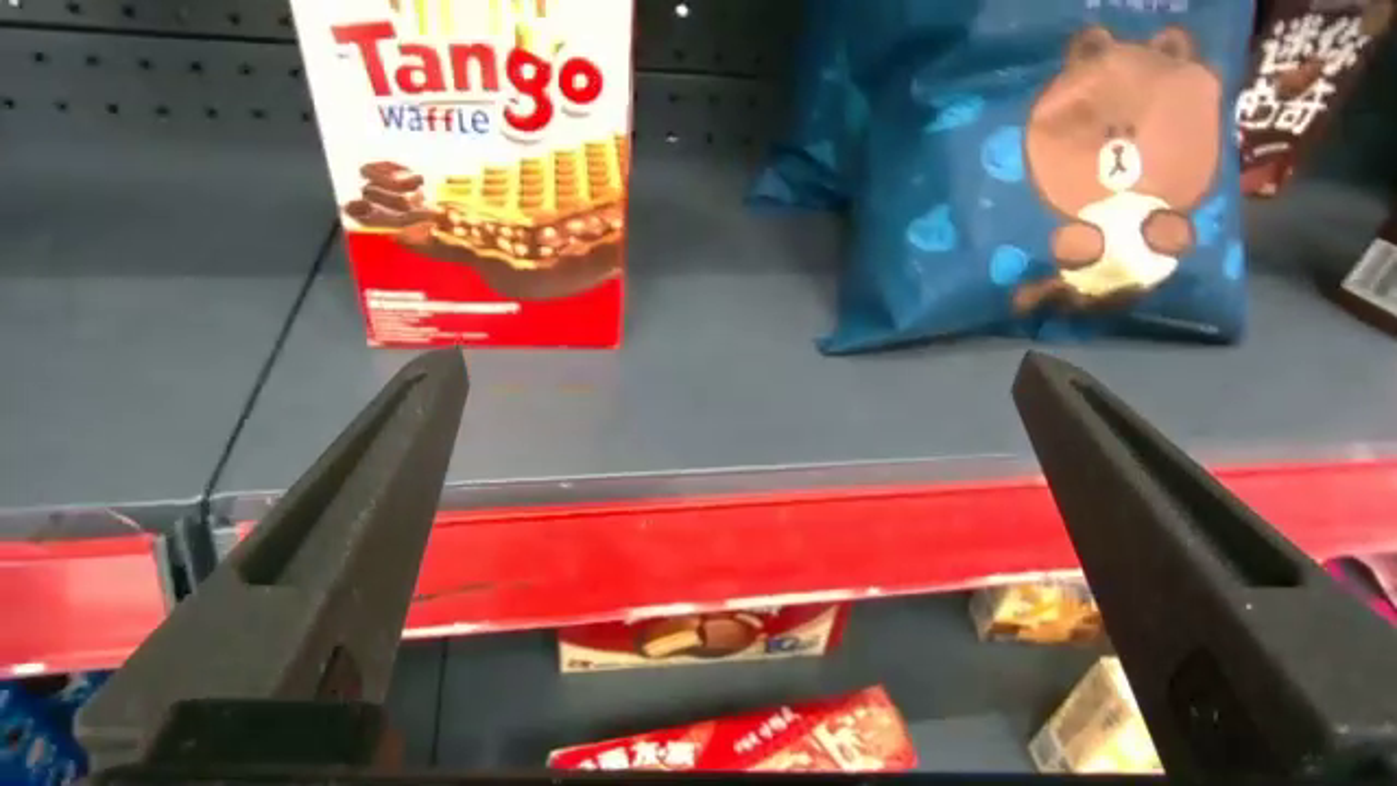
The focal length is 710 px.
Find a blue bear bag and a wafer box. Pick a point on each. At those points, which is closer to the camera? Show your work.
Blue bear bag: at (1048, 175), depth ≈ 26.3 cm
Wafer box: at (472, 164), depth ≈ 23.1 cm
Depths: 23.1 < 26.3
Closer to the camera: wafer box
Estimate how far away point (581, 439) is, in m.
0.238
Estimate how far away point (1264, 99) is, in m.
0.439
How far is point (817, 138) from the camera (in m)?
0.386
